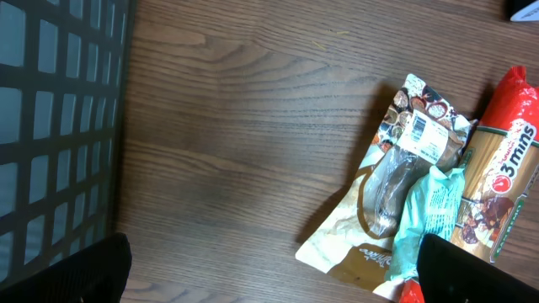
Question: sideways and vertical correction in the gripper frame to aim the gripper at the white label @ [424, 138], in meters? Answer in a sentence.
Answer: The gripper should go 0.151 m right and 0.034 m down.

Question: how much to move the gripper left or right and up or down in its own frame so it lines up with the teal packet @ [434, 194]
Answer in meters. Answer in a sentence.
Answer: To center the teal packet @ [434, 194] on the tool axis, the gripper moves 0.159 m right and 0.079 m down.

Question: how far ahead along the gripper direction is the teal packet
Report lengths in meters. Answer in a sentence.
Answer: I'd say 0.148 m.

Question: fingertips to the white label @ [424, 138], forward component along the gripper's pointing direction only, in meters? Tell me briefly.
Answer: Around 0.177 m forward.

